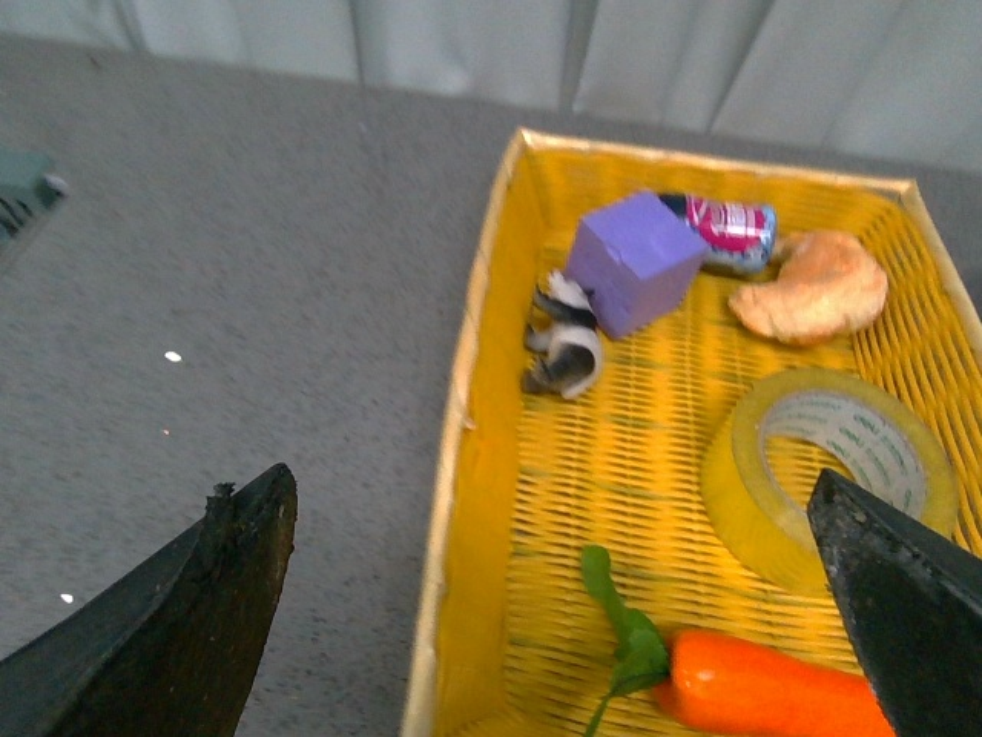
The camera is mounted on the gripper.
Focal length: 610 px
Q: Hit the tape at x=826, y=407 from its left side, as seen in the image: would it move toward the picture's middle?
A: no
Q: If the gripper swept sideways toward the tape at x=826, y=407, which of its sides, left or right, would the gripper reach last, as seen from the camera?
A: right
